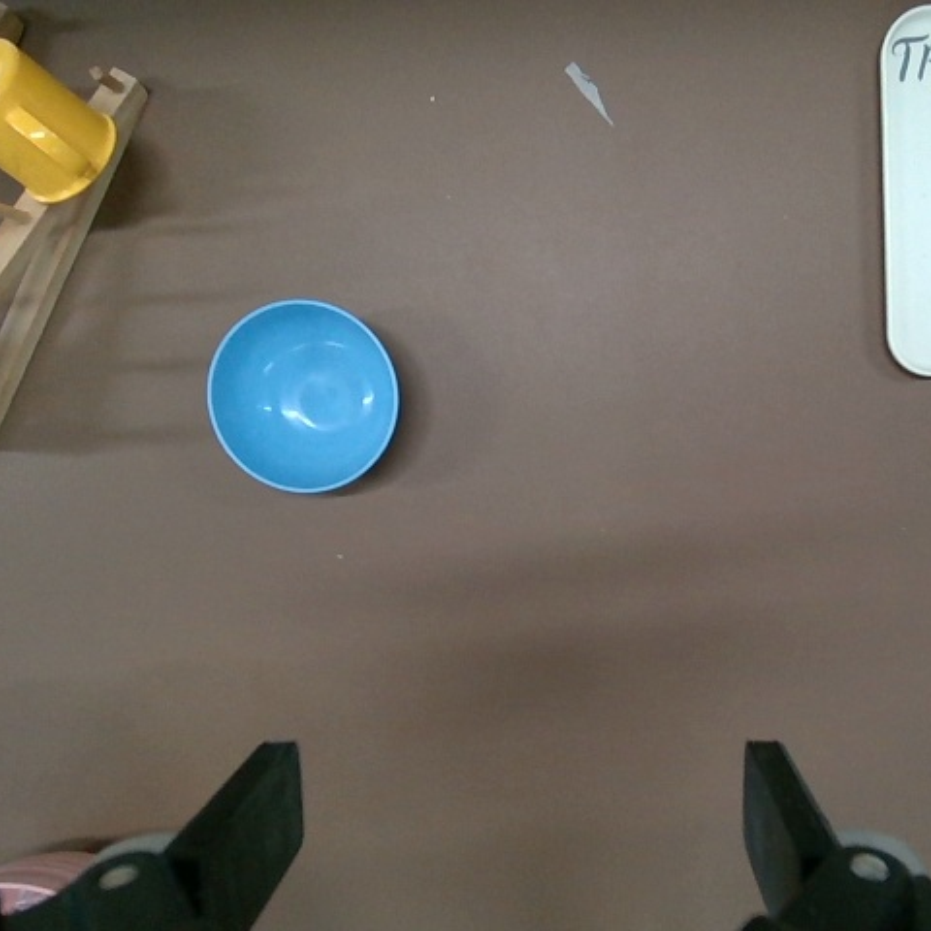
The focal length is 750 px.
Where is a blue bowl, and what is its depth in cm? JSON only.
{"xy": [301, 377], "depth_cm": 55.8}
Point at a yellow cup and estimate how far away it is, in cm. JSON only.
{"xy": [8, 107], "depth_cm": 44.3}
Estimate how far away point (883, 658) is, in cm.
59.0
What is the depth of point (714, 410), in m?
0.572
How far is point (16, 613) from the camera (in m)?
0.592
